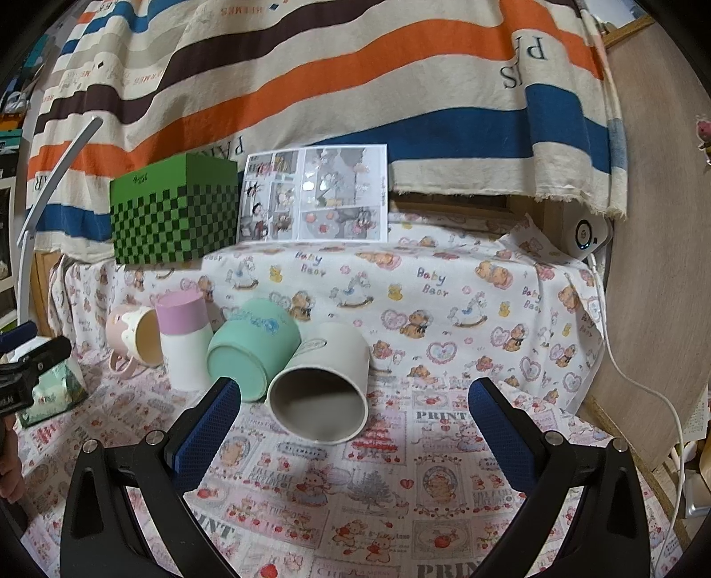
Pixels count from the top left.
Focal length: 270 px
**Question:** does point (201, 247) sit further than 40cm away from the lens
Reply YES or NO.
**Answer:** NO

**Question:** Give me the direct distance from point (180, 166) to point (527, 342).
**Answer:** 47.2cm

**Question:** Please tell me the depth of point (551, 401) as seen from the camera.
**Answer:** 31.4cm

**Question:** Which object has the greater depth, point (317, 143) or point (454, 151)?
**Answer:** point (317, 143)

